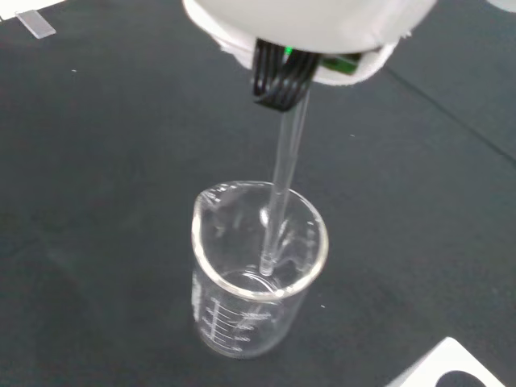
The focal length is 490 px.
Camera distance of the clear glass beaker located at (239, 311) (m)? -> About 0.247 m.
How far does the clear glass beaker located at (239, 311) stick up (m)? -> It stands 0.096 m high.
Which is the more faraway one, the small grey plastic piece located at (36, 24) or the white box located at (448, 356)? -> Probably the small grey plastic piece.
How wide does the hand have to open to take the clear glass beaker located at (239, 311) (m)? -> The clear glass beaker located at (239, 311): about 0.064 m.
